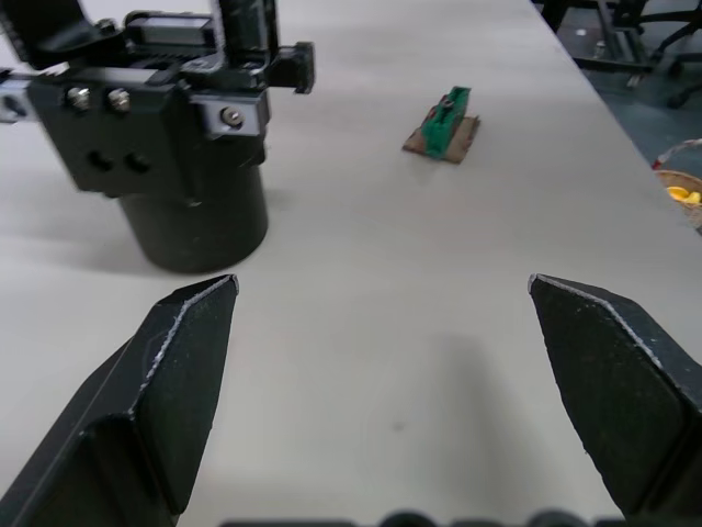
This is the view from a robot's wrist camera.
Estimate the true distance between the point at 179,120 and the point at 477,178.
12.5 cm
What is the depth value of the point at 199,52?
12.6 cm
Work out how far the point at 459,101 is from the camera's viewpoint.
20.3 cm
